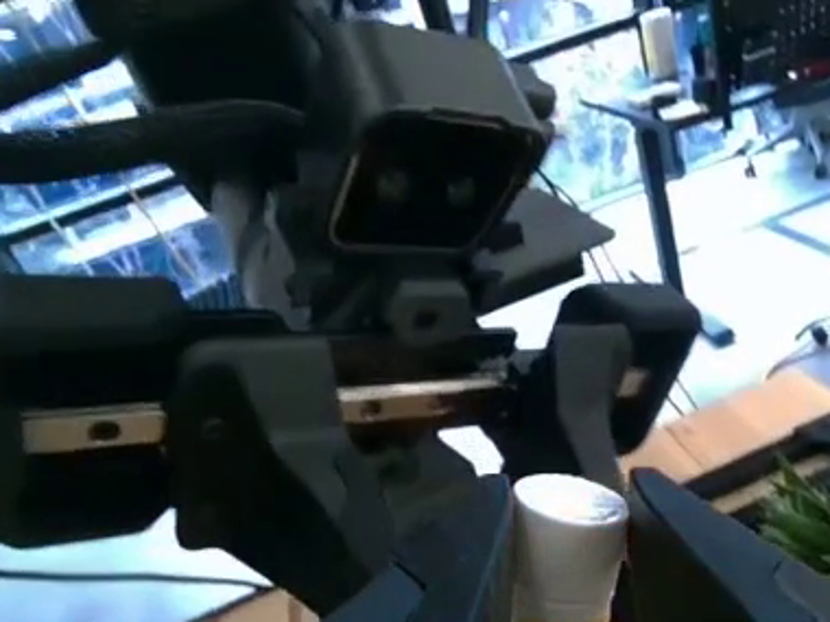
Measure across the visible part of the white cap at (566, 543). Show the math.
Physical size ≈ 2.0 cm
Opposite edges: (561, 604), (573, 476)
Size in pixels = √((573 - 561)² + (604 - 476)²) = 129 px
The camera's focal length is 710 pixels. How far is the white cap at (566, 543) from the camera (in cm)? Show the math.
Distance from the camera = focal length · physical size / size in pixels = 710 · 2.0 / 129 = 11.0 cm
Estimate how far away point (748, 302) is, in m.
2.582
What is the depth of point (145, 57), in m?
0.195
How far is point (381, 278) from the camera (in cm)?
17.3
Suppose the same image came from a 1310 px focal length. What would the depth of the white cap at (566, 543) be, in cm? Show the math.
Distance from the camera = focal length · physical size / size in pixels = 1310 · 2.0 / 129 = 20.3 cm
